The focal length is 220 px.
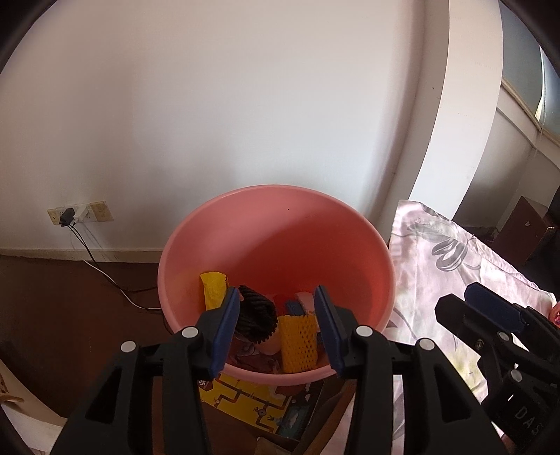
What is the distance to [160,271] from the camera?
171 millimetres

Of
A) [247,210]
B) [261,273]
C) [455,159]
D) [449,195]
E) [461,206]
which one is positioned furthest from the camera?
[461,206]

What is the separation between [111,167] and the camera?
0.502 meters

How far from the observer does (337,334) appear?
80mm

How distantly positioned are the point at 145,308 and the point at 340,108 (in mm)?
902

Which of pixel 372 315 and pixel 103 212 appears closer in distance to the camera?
pixel 372 315

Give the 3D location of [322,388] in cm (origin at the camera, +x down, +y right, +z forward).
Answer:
(24.7, 7.2, 28.5)

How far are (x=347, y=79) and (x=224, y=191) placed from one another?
0.472 m

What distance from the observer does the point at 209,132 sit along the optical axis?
492mm

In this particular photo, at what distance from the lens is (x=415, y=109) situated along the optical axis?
0.436 m

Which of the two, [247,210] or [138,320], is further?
[138,320]

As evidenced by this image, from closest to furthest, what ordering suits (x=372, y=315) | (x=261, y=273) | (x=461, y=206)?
(x=372, y=315), (x=261, y=273), (x=461, y=206)

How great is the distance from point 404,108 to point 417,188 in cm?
23.7

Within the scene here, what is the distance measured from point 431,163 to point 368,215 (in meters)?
0.314

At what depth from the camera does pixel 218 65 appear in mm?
368

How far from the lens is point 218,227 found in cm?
26.2

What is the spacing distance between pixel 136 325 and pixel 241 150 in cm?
68.7

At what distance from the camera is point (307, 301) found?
0.341 m

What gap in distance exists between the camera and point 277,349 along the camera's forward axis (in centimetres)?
27.6

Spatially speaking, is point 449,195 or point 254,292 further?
point 449,195

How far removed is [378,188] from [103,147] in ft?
2.931

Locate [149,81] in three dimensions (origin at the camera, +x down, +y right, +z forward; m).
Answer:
(-0.390, -0.323, 0.358)

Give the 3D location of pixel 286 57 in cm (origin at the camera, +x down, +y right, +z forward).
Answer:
(-41.7, 1.8, 36.9)
